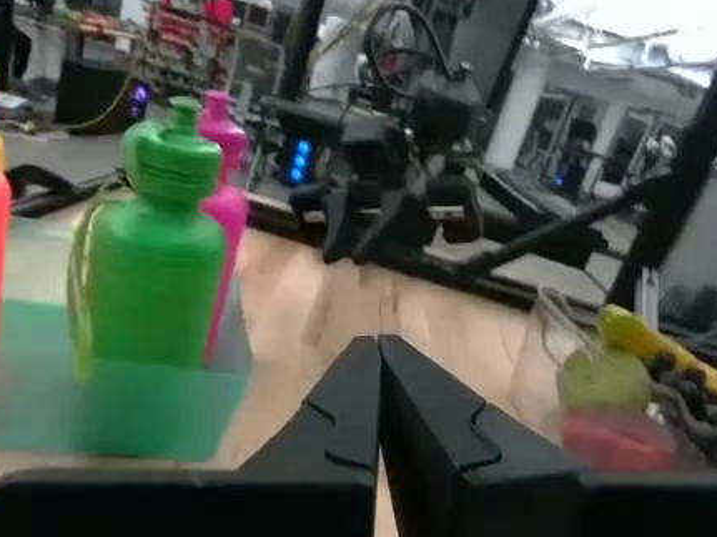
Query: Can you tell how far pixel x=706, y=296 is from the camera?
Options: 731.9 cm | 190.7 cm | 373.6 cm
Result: 190.7 cm
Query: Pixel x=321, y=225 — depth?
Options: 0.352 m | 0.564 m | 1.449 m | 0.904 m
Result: 0.564 m
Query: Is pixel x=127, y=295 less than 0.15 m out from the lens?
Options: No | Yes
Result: No
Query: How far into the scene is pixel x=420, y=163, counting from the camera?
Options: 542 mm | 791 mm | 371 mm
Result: 542 mm
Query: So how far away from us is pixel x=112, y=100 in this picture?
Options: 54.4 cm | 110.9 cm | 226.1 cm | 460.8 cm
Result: 460.8 cm
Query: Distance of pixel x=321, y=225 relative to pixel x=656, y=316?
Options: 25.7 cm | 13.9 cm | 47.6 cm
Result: 47.6 cm
